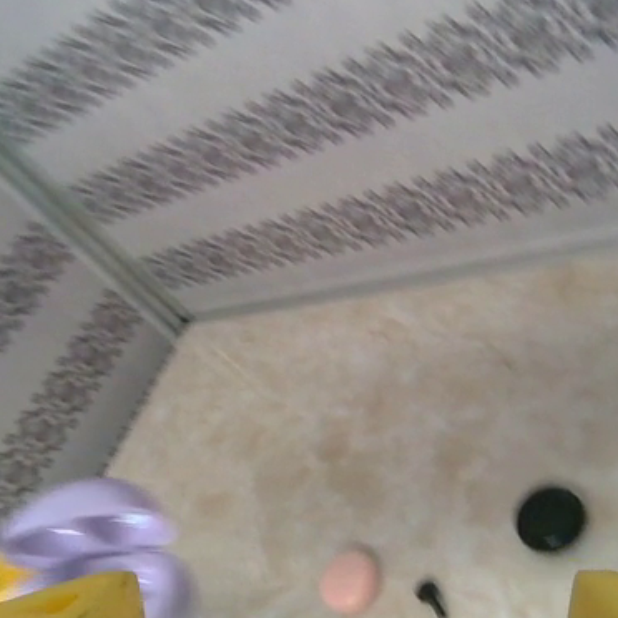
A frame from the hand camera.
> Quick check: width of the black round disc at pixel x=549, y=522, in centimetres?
About 4.8cm.
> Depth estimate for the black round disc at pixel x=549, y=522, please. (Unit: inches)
Looks like 17.4in.
